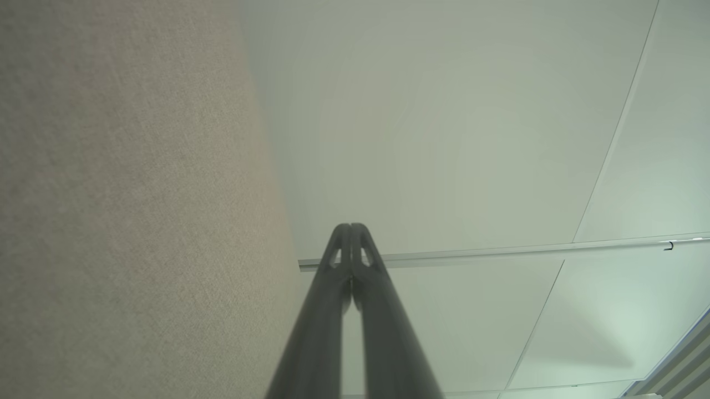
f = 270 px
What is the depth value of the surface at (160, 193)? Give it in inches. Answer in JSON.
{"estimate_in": 6.9}

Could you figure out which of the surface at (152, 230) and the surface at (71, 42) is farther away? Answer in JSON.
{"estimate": "surface at (152, 230)"}

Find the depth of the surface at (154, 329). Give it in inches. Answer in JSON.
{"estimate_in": 6.6}

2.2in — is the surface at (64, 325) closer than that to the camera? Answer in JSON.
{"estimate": false}

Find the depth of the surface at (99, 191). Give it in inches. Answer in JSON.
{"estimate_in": 5.3}

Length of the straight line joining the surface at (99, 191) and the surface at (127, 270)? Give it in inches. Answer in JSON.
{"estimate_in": 1.8}

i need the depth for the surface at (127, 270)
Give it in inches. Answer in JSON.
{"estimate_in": 5.9}

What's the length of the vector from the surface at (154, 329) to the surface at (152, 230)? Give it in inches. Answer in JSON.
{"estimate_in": 2.5}

